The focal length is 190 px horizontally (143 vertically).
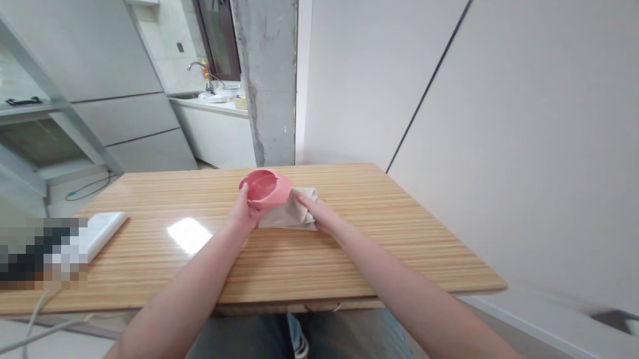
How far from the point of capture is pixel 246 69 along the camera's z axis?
65.8cm

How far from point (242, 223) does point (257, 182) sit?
139 millimetres

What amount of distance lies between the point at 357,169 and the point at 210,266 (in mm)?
553

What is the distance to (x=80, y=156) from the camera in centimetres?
174.6

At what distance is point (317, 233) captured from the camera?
43.3 centimetres

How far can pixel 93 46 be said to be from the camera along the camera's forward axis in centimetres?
72.3

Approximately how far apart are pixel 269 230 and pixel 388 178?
42.2 cm

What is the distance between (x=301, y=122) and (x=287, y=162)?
0.818 feet

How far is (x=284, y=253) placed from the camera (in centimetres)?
37.9

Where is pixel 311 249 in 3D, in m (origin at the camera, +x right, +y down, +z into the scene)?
(-0.020, 0.179, 0.397)

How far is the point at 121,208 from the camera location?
39.7cm

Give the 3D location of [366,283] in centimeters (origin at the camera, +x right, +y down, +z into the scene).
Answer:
(6.9, 21.9, 35.1)

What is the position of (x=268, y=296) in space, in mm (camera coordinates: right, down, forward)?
(-82, 243, 310)

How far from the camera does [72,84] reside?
72.6cm

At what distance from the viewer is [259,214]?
410 mm

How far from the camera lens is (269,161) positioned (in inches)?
38.40

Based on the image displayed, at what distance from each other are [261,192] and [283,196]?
83 millimetres
